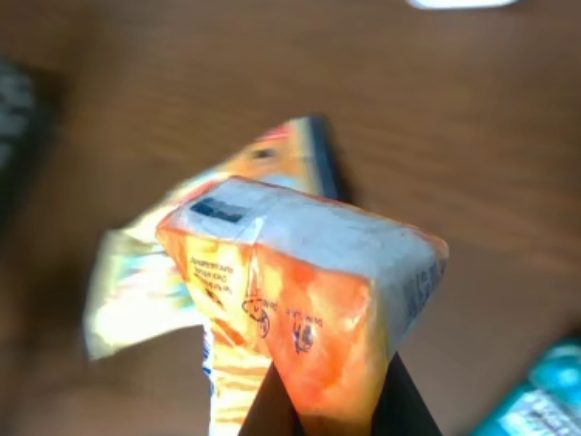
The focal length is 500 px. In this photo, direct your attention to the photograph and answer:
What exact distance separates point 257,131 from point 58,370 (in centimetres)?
26.5

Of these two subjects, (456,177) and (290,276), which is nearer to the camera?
(290,276)

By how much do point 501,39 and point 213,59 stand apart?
258 millimetres

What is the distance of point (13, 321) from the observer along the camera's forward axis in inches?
18.74

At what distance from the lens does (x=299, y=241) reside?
8.4 cm

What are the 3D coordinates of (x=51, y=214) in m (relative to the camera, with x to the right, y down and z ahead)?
(-0.229, -0.003, 0.499)

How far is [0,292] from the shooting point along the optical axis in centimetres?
49.4

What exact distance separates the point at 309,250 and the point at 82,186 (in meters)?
0.46

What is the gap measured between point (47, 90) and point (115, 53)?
0.09 metres

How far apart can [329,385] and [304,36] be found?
416 mm

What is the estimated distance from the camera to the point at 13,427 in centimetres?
44.1

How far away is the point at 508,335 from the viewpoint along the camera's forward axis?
1.024ft

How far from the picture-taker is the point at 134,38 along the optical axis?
53.2 cm

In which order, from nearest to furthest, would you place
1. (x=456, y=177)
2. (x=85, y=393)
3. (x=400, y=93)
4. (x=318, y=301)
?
(x=318, y=301)
(x=456, y=177)
(x=400, y=93)
(x=85, y=393)

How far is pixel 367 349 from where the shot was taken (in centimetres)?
7.1

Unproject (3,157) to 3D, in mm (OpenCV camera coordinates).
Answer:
(-271, -58, 492)

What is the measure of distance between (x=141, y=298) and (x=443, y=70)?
282 mm

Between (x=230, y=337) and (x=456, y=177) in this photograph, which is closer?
(x=230, y=337)

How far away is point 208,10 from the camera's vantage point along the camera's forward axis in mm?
501

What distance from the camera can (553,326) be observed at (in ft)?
0.99

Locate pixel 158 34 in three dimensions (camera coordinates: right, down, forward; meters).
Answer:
(-0.134, -0.187, 0.519)

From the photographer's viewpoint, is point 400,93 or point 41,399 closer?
point 400,93

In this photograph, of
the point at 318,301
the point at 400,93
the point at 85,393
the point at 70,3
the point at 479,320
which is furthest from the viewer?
the point at 70,3
